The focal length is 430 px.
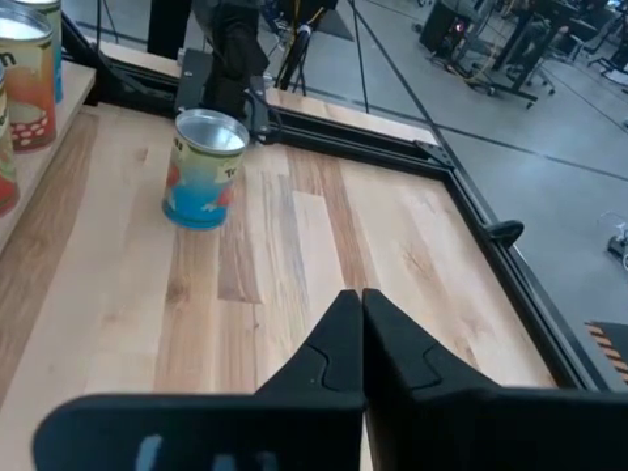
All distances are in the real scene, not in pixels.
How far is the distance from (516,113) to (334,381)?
15.609ft

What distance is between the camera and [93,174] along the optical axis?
432 millimetres

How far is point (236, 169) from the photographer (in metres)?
0.40

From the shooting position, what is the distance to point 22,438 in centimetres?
24.9

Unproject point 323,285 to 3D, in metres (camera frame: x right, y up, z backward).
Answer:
(0.010, -0.051, -0.430)

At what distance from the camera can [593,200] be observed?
3223 millimetres

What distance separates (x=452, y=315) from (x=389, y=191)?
0.22 metres

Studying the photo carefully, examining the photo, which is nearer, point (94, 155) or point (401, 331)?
point (401, 331)

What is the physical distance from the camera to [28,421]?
0.26 m

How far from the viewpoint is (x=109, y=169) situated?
44.5cm

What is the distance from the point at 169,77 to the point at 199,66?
0.186 ft

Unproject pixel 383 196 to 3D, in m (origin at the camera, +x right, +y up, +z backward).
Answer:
(0.098, 0.054, -0.596)

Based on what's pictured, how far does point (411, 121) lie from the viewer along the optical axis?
125.24 inches

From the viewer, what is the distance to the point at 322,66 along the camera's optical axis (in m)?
3.39

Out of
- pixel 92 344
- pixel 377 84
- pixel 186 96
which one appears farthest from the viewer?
pixel 377 84

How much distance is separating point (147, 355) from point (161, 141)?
29.1cm

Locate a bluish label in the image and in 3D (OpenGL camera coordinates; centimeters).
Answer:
[203,170], at (-9.9, 5.8, -37.9)
